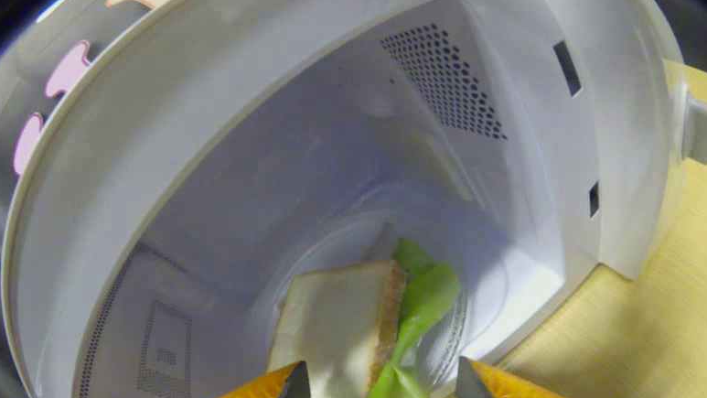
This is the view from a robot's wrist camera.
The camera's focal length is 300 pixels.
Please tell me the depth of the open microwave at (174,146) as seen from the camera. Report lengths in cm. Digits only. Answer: 4.7
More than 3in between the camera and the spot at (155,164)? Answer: nope
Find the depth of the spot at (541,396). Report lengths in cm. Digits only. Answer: 6.8
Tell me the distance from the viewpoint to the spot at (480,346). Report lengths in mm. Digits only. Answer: 143
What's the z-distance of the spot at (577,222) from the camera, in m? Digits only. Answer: 0.113
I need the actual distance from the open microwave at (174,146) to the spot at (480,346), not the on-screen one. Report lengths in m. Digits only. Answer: 0.184
